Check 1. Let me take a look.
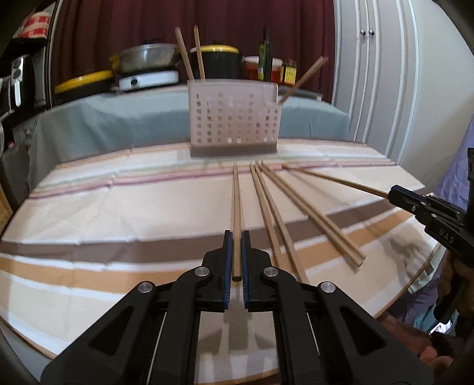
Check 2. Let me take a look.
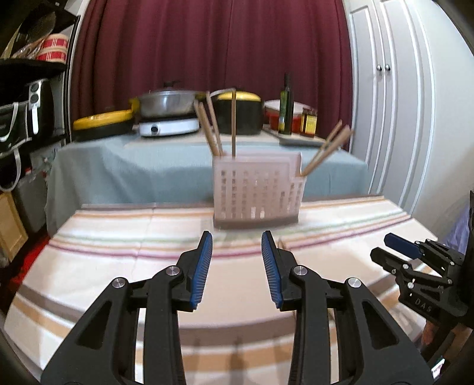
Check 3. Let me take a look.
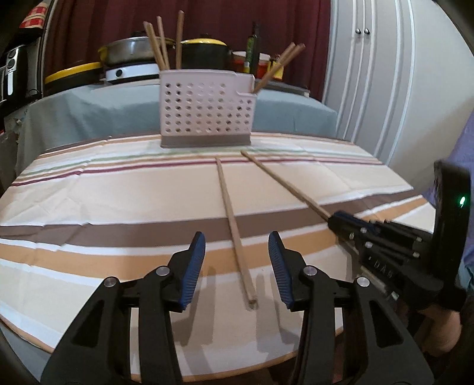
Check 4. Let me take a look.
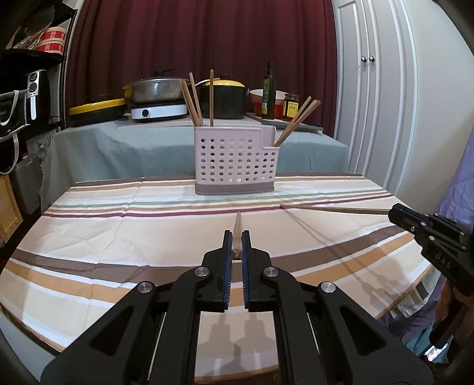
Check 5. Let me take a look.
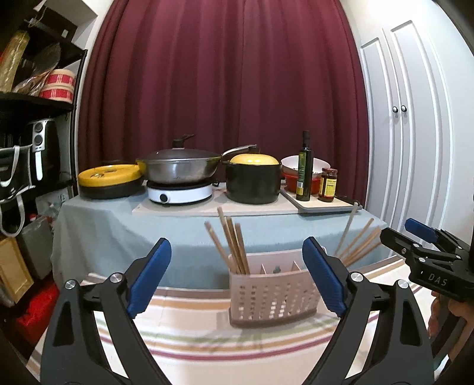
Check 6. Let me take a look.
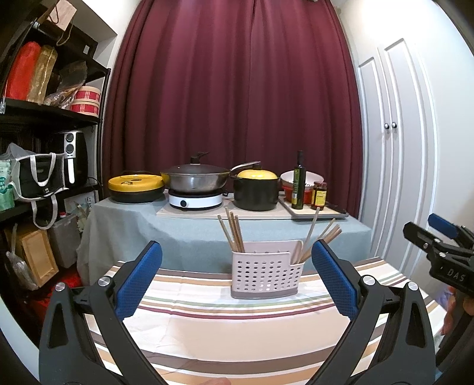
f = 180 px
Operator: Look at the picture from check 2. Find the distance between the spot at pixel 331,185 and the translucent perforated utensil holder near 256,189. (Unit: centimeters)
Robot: roughly 44.0 centimeters
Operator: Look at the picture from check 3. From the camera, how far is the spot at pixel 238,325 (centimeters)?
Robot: roughly 10.1 centimeters
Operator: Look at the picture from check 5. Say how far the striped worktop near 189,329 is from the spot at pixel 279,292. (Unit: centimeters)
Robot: roughly 19.1 centimeters
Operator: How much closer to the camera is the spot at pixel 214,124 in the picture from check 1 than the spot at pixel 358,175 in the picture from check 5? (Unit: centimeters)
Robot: 56.5 centimeters
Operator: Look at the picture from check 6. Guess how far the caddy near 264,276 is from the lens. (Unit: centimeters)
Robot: roughly 41.0 centimeters
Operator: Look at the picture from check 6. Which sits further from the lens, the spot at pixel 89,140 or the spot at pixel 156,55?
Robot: the spot at pixel 156,55
